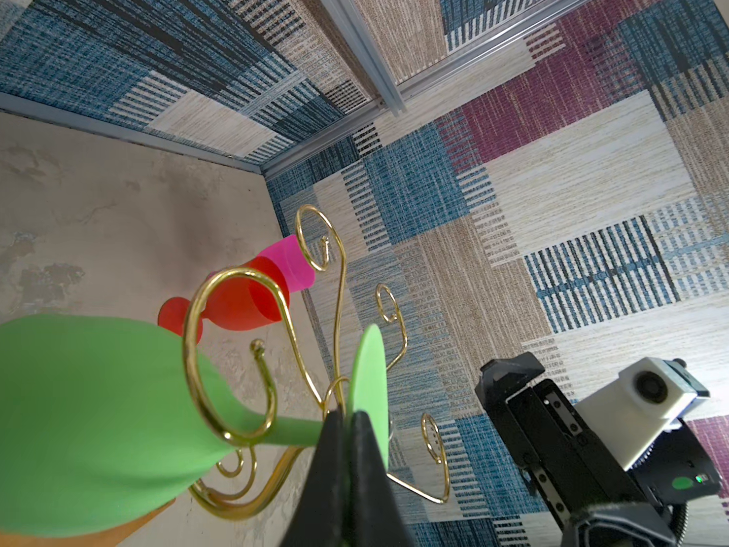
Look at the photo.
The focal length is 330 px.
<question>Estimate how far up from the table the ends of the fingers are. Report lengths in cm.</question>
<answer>36.9</answer>
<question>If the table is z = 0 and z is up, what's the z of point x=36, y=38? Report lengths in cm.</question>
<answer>7.6</answer>
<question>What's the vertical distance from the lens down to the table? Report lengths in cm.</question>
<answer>41.8</answer>
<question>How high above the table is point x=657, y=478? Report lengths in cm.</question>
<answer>49.0</answer>
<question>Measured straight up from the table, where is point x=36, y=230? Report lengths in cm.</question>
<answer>0.0</answer>
